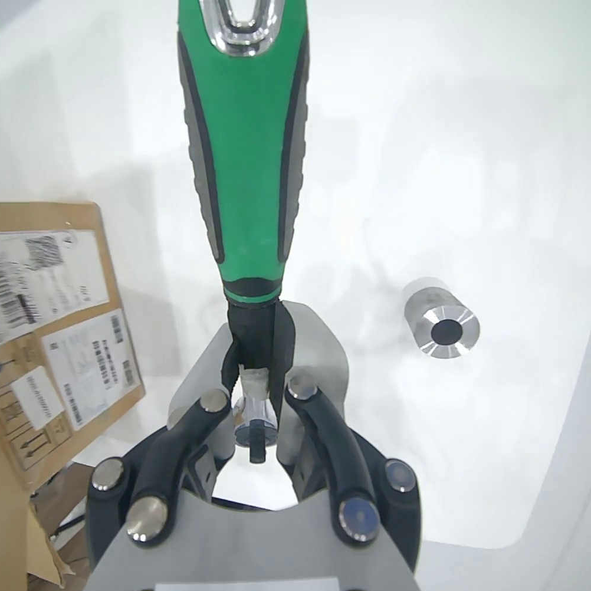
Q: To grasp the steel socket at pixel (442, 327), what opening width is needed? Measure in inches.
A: 1.5 in
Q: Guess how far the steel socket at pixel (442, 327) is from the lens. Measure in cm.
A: 18.4 cm
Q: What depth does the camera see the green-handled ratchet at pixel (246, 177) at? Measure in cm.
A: 6.9 cm
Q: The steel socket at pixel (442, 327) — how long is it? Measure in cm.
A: 5.6 cm
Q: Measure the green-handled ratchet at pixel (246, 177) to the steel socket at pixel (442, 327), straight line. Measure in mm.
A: 174 mm
